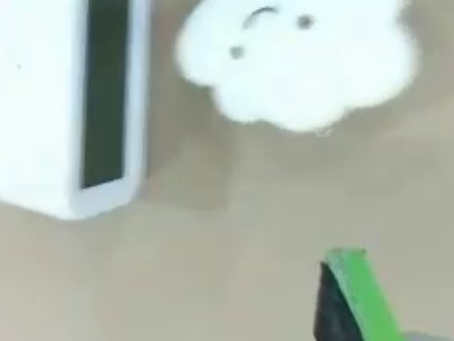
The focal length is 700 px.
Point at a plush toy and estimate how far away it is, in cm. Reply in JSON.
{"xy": [302, 41], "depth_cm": 26.6}
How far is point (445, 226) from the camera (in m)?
0.286
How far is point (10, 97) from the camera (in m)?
0.308
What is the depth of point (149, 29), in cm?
35.1
